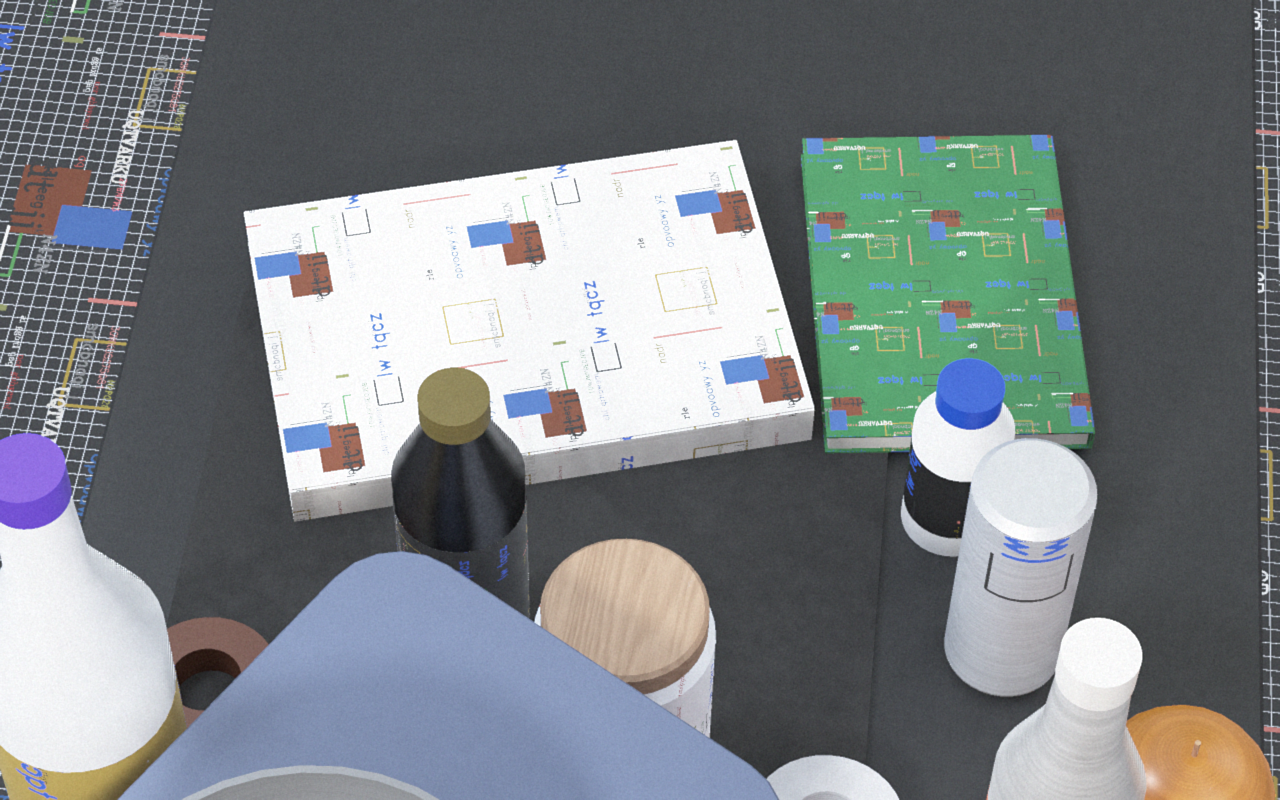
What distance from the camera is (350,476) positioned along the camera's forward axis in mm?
1441

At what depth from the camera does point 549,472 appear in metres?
1.465

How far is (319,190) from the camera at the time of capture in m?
1.578

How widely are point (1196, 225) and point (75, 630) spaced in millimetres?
665

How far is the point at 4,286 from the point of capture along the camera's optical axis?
2669mm

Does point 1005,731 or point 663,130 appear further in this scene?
point 663,130

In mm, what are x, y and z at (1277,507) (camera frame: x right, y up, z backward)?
(521, -88, -2551)

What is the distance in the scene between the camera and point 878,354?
4.925 feet

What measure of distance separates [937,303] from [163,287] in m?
0.381

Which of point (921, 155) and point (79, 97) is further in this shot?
point (79, 97)

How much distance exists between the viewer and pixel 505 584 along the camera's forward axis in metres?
1.352

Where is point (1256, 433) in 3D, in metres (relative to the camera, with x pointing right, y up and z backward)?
(0.296, -0.016, -1.496)

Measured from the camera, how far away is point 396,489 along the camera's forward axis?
1312 mm

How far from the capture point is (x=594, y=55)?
1635 mm

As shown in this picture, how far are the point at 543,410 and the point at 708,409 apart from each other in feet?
0.254

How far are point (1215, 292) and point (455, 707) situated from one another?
52.7 centimetres

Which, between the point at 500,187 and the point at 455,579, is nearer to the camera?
the point at 455,579
